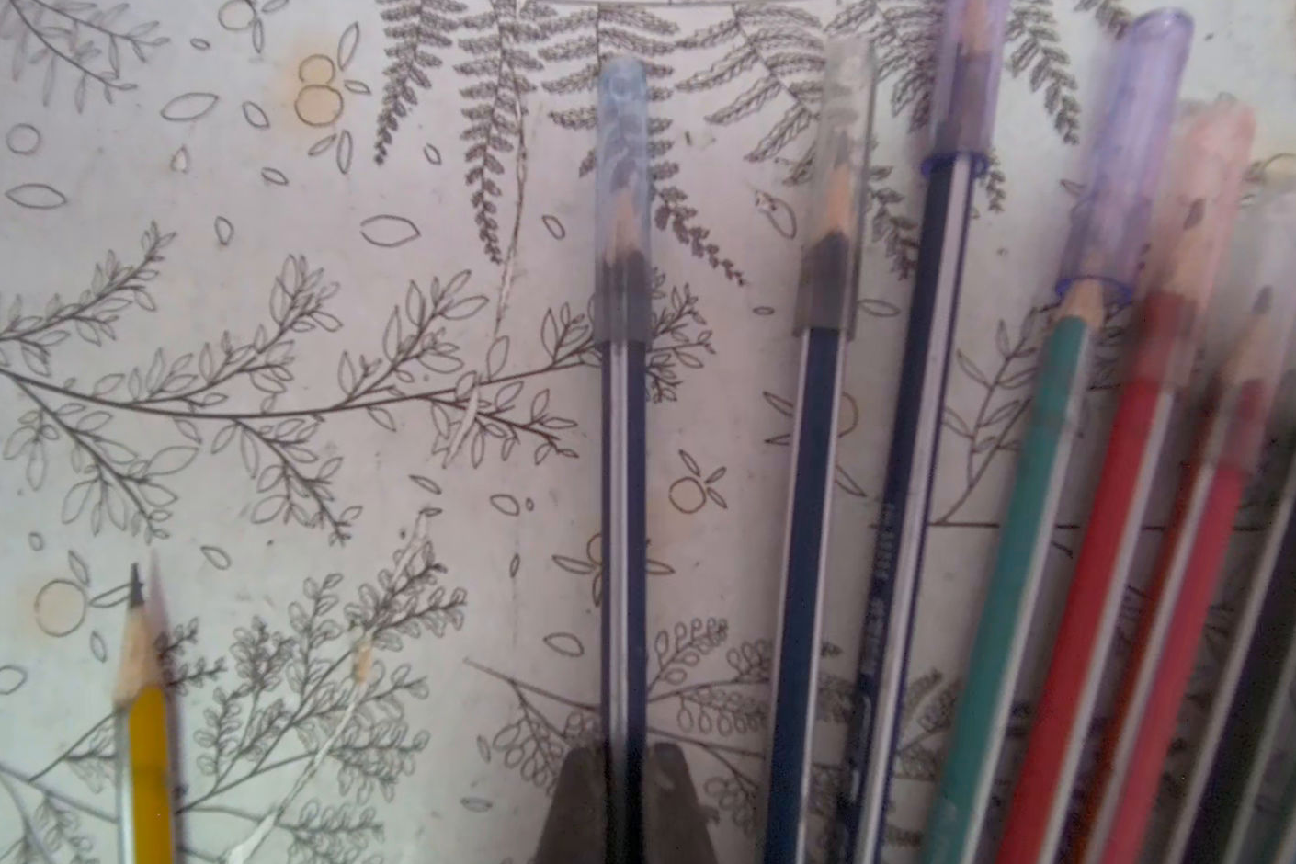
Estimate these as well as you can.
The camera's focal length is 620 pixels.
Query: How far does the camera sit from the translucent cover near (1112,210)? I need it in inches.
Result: 4.0
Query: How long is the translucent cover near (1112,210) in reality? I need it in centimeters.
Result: 4.6
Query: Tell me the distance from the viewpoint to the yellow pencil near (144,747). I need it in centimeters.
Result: 9.8
